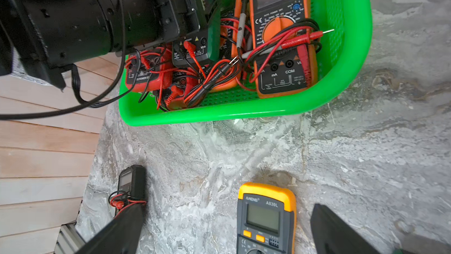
**What horizontal-and-vertical displacement aligns the gripper with the green basket seen at x=352, y=39 (mm)?**
To point right at the green basket seen at x=352, y=39, I need to shift 101 mm right and 70 mm up.

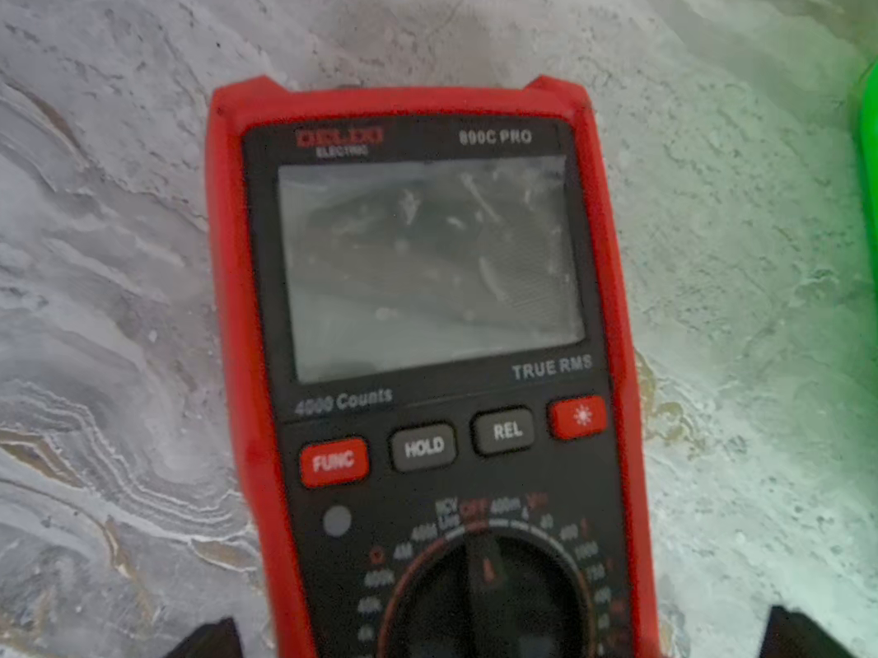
**What horizontal-and-vertical displacement aligns the gripper with the multimeter seen at x=430, y=360 (mm)?**
To point right at the multimeter seen at x=430, y=360, I need to shift 13 mm left and 36 mm up.

